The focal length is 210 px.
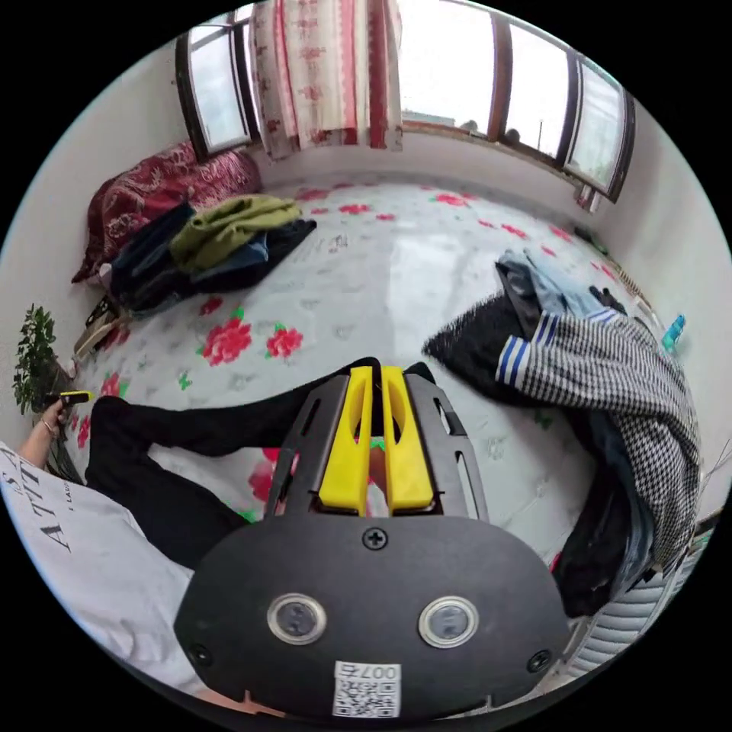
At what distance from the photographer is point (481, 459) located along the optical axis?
0.330 meters

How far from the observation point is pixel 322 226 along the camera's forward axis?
763mm

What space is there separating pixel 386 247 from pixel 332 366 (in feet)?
1.597

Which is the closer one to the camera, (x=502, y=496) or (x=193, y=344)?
(x=502, y=496)

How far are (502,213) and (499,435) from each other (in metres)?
1.317

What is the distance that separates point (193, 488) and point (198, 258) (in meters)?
0.600

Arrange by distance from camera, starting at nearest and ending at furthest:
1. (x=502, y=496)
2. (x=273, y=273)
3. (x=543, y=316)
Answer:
(x=502, y=496), (x=543, y=316), (x=273, y=273)

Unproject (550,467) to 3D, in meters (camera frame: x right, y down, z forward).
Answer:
(0.362, 0.182, 0.309)

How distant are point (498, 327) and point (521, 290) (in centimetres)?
20.7

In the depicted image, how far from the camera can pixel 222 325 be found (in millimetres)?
512

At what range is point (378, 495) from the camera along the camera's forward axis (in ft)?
1.000

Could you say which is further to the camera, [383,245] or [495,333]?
[383,245]

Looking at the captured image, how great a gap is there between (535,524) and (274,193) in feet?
6.585

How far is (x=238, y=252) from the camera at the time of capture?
17.96 inches

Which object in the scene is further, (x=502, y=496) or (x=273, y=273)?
(x=273, y=273)

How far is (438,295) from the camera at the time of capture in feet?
1.726

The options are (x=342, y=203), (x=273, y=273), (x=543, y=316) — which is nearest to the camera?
(x=543, y=316)

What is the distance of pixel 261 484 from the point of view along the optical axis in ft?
1.052

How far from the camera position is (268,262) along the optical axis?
0.558 m

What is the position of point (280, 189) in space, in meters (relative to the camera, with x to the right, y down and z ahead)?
(-0.647, -1.361, 1.148)

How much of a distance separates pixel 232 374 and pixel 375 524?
0.495 m

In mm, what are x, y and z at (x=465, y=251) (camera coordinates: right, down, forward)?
(347, -441, 647)

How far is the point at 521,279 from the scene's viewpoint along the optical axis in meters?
0.516
